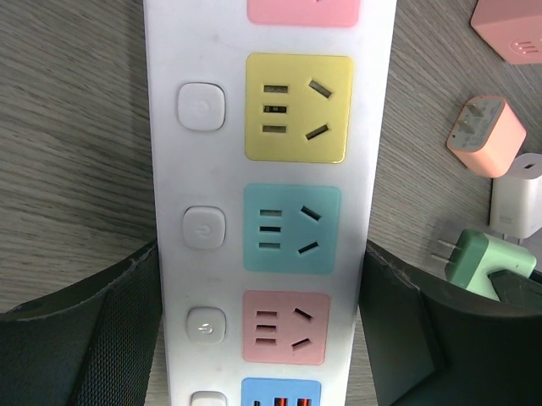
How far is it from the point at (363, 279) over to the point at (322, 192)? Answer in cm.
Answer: Approx. 4.2 cm
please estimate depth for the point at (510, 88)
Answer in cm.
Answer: Approx. 25.6 cm
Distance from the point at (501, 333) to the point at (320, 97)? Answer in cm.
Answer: Approx. 7.8 cm
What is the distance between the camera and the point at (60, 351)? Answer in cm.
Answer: Approx. 6.6 cm
